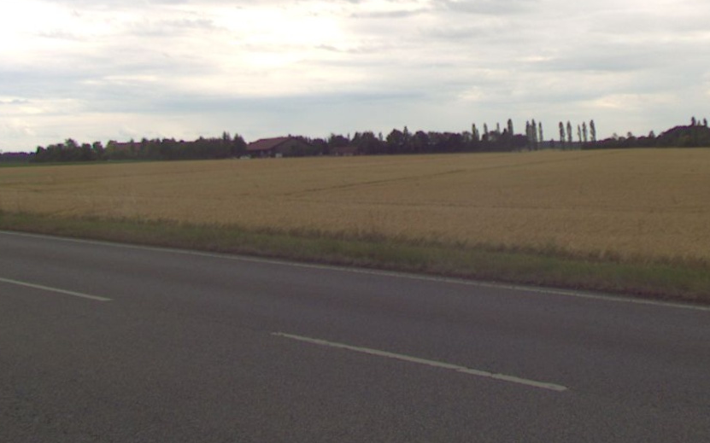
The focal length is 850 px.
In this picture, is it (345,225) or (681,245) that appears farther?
(345,225)

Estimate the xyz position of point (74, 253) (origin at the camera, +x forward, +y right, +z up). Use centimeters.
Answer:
(1605, -516, -56)

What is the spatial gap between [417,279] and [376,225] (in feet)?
27.7

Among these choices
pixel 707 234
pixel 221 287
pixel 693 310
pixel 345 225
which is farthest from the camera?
pixel 345 225

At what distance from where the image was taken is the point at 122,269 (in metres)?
13.2

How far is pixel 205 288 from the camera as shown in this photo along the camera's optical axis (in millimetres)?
10810

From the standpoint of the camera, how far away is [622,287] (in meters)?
10.0

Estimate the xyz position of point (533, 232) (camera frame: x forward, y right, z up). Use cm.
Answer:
(1751, 369, -22)

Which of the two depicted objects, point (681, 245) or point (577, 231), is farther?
point (577, 231)

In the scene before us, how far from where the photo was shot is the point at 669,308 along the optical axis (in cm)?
881

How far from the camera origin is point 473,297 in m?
9.87

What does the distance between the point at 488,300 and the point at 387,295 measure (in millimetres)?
1164

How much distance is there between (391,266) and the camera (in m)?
12.6

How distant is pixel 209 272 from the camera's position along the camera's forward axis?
12689 millimetres

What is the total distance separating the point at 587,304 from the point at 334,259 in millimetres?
5054

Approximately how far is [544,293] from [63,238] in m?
12.9

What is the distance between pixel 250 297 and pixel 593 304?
3821mm

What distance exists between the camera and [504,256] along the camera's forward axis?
43.6 ft

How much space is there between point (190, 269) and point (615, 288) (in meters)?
6.43

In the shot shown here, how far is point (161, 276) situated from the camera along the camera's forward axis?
12.2 m

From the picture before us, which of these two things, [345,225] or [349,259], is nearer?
[349,259]

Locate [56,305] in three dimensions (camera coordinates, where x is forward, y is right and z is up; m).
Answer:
(9.69, -3.30, -0.89)

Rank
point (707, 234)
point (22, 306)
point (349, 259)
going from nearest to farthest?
1. point (22, 306)
2. point (349, 259)
3. point (707, 234)
